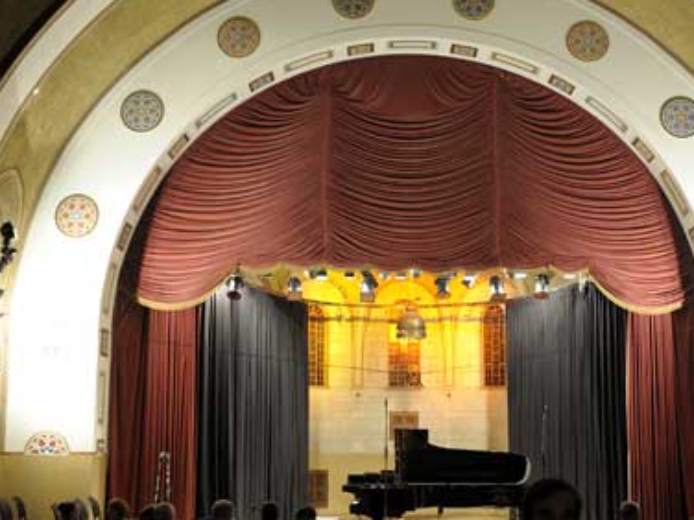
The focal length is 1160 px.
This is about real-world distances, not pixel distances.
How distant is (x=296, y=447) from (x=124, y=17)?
9.14m

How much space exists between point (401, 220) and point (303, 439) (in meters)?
6.01

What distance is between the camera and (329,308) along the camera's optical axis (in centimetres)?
2370

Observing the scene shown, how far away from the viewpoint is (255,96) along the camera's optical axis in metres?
16.7

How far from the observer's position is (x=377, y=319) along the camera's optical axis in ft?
78.8

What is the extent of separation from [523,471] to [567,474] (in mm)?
3892

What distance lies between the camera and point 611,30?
15301 millimetres

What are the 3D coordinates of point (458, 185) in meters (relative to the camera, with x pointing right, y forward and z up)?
(1.61, 16.66, 1.07)

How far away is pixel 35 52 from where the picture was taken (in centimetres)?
1262

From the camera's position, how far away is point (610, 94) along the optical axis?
1586 cm

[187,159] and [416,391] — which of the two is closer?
[187,159]

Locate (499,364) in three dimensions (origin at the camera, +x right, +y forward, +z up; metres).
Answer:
(3.14, 23.80, -2.15)

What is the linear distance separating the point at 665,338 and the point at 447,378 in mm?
7483

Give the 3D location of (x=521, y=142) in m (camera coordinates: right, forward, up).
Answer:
(2.50, 16.59, 1.68)

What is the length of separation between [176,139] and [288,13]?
2303 millimetres

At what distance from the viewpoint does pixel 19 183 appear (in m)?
14.9

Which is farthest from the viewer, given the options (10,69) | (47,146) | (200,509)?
(200,509)

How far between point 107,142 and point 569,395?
9001 mm

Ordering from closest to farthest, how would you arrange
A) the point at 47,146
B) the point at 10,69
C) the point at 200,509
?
the point at 10,69 → the point at 47,146 → the point at 200,509

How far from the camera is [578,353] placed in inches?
767

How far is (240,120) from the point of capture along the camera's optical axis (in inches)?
656

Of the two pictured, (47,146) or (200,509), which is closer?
(47,146)
